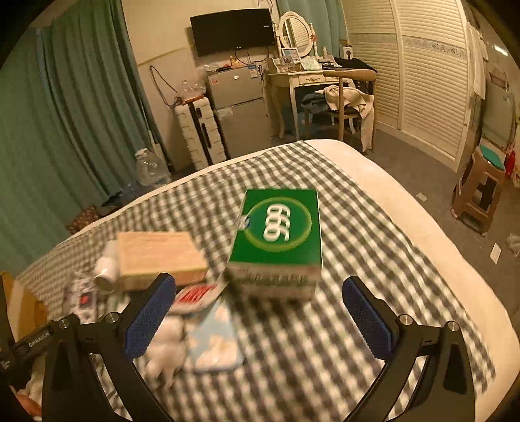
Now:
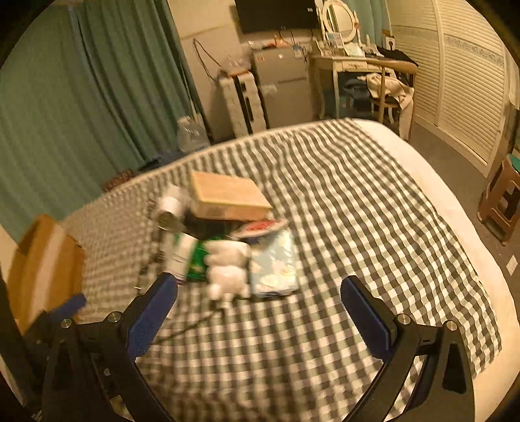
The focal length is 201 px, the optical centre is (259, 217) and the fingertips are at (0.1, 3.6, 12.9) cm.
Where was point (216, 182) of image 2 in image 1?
[142, 246]
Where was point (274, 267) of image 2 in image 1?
[211, 343]
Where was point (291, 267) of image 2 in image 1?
[231, 341]
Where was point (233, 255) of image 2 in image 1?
[165, 333]
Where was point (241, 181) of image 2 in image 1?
[172, 240]
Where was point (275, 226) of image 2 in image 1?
[208, 296]
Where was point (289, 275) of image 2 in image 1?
[229, 349]
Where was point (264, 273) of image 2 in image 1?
[202, 350]
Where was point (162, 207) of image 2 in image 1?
[96, 271]
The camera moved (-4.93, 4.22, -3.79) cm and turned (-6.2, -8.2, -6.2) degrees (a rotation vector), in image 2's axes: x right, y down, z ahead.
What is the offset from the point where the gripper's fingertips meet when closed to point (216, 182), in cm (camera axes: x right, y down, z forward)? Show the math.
In image 1: (142, 246)
Lens distortion: too large to triangulate
Depth ≈ 26.2 cm
Right of the camera ≈ -5.8 cm
Down from the camera ≈ -4.6 cm
From the fingertips = (right, down, depth) − fingertips = (-5.8, -4.6, 26.2) − (0.1, 3.6, 12.9) = (-5.9, -8.2, 13.3) cm
Would closing now pinch that exact spot? no
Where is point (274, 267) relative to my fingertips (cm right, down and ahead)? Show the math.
In image 1: (211, 343)
Lens distortion: too large to triangulate
Depth ≈ 21.0 cm
Right of the camera = (x − centre x) × depth ÷ focal length = (274 − 259) × 21.0 ÷ 201 = 1.6 cm
Down from the camera = (y − centre y) × depth ÷ focal length = (267 − 217) × 21.0 ÷ 201 = 5.2 cm
From the fingertips = (right, down, depth) − fingertips = (1.6, 5.2, 21.0) − (0.1, 3.6, 12.9) = (1.5, 1.6, 8.1) cm
Would closing now pinch that exact spot? no
